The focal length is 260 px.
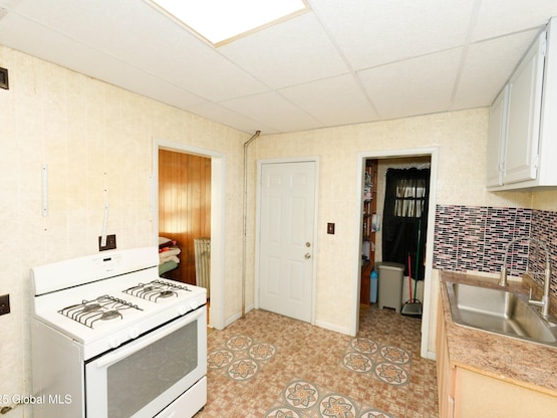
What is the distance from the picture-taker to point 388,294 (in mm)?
3528

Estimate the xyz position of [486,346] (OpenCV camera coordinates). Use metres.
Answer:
(1.05, 0.69, 1.22)

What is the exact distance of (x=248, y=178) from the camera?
11.2 feet

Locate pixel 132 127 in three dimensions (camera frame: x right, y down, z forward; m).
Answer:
(-1.16, -0.66, 2.15)

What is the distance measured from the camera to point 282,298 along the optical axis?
3382 millimetres

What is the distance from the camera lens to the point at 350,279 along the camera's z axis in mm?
2875

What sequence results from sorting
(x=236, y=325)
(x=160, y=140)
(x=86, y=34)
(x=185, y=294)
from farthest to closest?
(x=236, y=325), (x=160, y=140), (x=185, y=294), (x=86, y=34)

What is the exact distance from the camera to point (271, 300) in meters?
3.48

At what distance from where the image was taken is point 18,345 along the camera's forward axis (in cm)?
163

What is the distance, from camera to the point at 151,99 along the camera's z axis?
2.28 m

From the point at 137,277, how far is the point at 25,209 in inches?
33.0

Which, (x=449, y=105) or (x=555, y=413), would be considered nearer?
(x=555, y=413)

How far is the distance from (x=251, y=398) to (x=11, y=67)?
2.68 m

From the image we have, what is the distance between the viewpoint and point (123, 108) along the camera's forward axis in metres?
2.08

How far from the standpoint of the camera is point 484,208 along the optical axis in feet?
7.07

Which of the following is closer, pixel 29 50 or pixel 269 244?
pixel 29 50

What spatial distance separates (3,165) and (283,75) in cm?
172

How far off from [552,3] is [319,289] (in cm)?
286

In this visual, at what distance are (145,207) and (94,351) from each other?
1.19 m

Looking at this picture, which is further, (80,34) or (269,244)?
(269,244)

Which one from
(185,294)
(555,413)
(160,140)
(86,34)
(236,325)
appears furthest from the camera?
(236,325)

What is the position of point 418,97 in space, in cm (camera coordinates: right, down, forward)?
(112, -88, 198)

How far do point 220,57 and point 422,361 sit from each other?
3.06m
